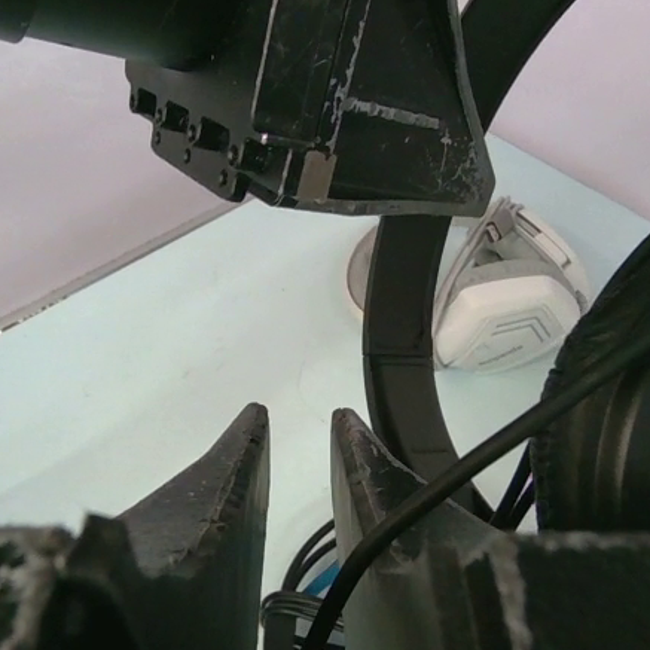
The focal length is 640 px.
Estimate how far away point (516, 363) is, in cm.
52.0
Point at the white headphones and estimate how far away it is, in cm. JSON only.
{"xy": [515, 293], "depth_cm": 47.6}
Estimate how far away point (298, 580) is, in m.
0.414
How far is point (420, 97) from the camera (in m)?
0.155
